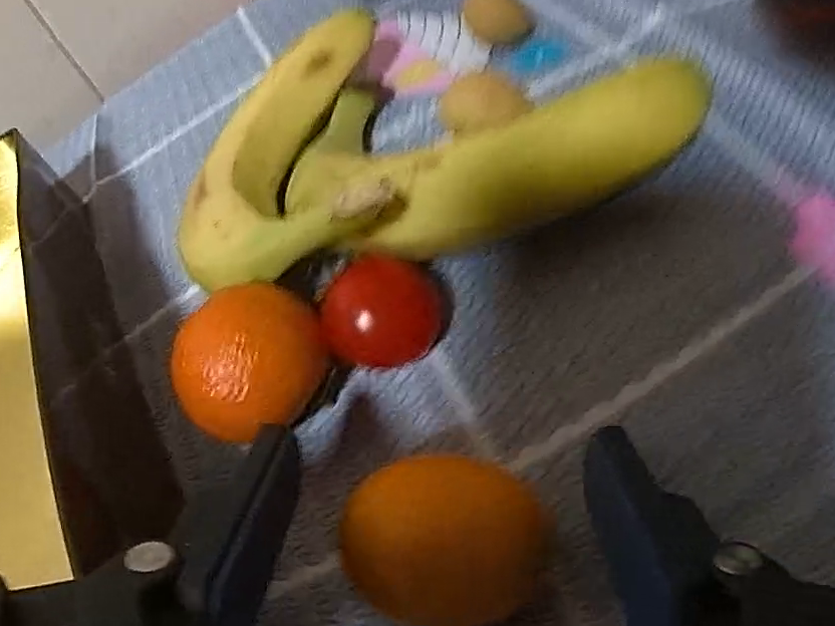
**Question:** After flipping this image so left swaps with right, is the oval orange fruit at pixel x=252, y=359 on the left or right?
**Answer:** right

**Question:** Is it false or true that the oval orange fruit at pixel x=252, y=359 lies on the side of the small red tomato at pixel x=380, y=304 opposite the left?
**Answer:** false

